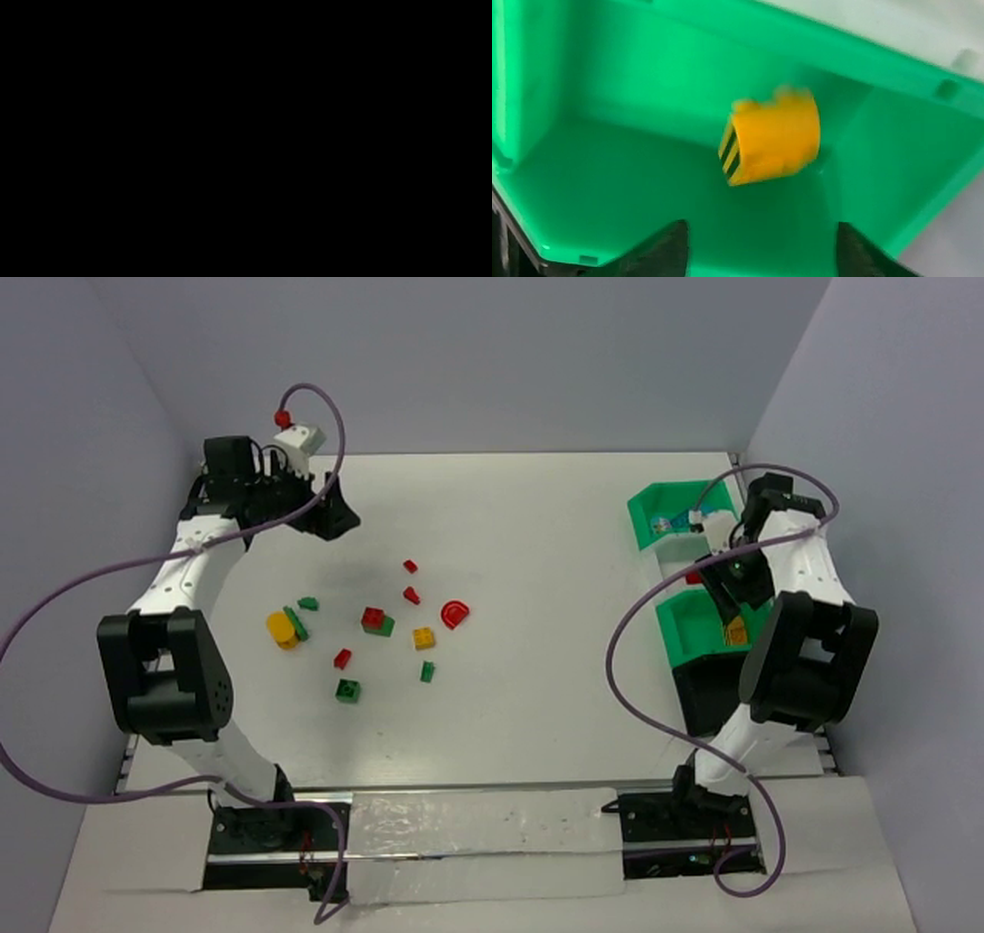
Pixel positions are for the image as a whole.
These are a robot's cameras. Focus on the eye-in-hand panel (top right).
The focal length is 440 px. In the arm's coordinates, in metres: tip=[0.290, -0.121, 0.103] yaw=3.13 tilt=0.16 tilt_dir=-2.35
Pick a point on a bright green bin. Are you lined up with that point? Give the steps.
Bright green bin: pixel (634, 204)
Spot straight below the gripper: (748, 113)
Error right in the picture ~ -0.053 m
Error up in the picture ~ -0.025 m
Picture right, in the arm's axes = (cos(yaw), sin(yaw)) = (cos(3.13), sin(3.13)) = (-1.000, 0.012)
Picture up, in the arm's axes = (-sin(yaw), cos(yaw)) = (-0.012, -1.000)
Move = error right * picture right + error up * picture up = -0.053 * (-1.000, 0.012) + (-0.025) * (-0.012, -1.000) = (0.053, 0.024) m
Goal = tip + move = (0.290, -0.121) + (0.053, 0.024) = (0.343, -0.097) m
Length of the move = sqrt(0.053**2 + 0.024**2) = 0.058 m
Lined up (within 0.02 m)? 0.058 >= 0.02, so no
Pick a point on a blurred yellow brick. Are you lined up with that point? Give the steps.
Blurred yellow brick: pixel (769, 138)
Spot straight below the gripper: (748, 113)
Error right in the picture ~ 0.008 m
Error up in the picture ~ -0.010 m
Picture right, in the arm's axes = (cos(yaw), sin(yaw)) = (cos(3.13), sin(3.13)) = (-1.000, 0.012)
Picture up, in the arm's axes = (-sin(yaw), cos(yaw)) = (-0.012, -1.000)
Move = error right * picture right + error up * picture up = 0.008 * (-1.000, 0.012) + (-0.010) * (-0.012, -1.000) = (-0.008, 0.010) m
Goal = tip + move = (0.290, -0.121) + (-0.008, 0.010) = (0.282, -0.111) m
Length of the move = sqrt((-0.008)**2 + 0.010**2) = 0.013 m
Lined up (within 0.02 m)? 0.013 < 0.02, so yes
